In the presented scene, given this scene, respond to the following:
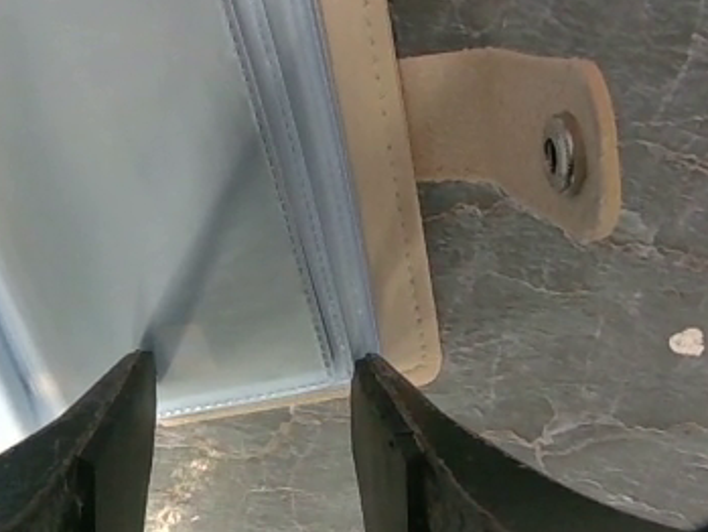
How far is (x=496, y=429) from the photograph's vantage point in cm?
16.9

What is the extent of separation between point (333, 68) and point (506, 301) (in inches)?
2.23

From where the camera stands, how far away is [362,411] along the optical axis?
0.13 meters

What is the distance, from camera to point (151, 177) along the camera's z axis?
13.4 cm

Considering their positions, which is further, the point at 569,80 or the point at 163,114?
the point at 163,114

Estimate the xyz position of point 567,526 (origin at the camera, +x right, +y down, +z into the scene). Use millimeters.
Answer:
(19, 24, 74)

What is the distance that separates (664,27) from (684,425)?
82mm

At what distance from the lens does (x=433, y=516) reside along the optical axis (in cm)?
8.1

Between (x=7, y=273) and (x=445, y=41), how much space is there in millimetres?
87

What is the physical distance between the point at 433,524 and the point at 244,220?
7.3 centimetres

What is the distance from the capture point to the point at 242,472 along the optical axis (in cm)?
17.1

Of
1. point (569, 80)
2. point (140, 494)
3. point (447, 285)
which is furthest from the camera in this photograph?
point (447, 285)

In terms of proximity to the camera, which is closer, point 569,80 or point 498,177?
point 569,80

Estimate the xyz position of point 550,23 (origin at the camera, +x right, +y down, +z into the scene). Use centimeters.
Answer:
(3.2, -3.9, 13.4)

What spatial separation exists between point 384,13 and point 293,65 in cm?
1.7

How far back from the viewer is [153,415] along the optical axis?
5.40 inches

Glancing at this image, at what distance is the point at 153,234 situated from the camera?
0.455 feet

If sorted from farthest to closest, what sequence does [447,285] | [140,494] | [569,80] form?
[447,285] → [140,494] → [569,80]

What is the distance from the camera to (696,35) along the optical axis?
136 millimetres

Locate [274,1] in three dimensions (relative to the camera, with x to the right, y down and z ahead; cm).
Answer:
(-1.3, -4.2, 12.6)

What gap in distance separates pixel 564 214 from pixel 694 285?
6.6 cm

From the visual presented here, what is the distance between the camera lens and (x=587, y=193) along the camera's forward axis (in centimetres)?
9.6

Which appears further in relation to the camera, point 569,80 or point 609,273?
point 609,273
